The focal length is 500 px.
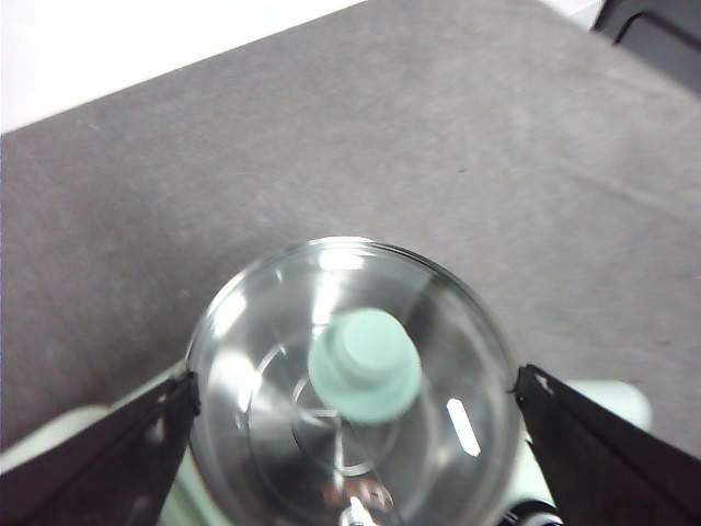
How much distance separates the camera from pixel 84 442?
88mm

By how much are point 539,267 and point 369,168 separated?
191mm

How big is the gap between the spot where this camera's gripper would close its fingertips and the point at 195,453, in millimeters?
121

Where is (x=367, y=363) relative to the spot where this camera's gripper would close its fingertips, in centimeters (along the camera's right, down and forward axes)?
(0.2, 1.0, 7.6)

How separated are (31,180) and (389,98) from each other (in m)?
0.36

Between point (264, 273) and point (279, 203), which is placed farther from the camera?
point (279, 203)

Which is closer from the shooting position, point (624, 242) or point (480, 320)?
point (480, 320)

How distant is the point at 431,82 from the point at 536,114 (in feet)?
0.42

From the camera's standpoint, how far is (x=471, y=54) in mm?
636

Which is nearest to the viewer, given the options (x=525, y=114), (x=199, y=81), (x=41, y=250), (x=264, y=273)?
(x=264, y=273)

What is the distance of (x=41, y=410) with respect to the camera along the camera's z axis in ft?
1.11

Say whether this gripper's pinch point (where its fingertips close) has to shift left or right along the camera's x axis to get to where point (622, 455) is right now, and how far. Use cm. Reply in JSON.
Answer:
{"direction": "right", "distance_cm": 4.1}

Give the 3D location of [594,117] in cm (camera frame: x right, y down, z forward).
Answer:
(28.2, -17.5, 60.0)

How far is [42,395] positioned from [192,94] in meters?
0.32

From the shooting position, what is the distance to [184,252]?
420 mm

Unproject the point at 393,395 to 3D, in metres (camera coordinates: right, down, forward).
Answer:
(0.015, 0.055, 0.208)

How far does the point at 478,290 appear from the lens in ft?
1.46

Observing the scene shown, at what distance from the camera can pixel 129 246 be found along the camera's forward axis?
416mm

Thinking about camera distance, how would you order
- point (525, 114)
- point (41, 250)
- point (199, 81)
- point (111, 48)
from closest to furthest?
point (41, 250) → point (111, 48) → point (199, 81) → point (525, 114)

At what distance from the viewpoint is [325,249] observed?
275 millimetres

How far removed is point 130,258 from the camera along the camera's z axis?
1.348 ft

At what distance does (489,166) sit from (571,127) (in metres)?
0.13

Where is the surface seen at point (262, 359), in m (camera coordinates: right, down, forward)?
(-0.052, 0.052, 0.267)

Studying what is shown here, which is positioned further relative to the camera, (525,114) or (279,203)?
(525,114)

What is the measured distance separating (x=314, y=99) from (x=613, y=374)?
399 mm

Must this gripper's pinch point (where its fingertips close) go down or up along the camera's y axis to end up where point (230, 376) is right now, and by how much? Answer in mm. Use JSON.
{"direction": "down", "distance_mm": 26}

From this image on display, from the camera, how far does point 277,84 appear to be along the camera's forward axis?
0.55 metres
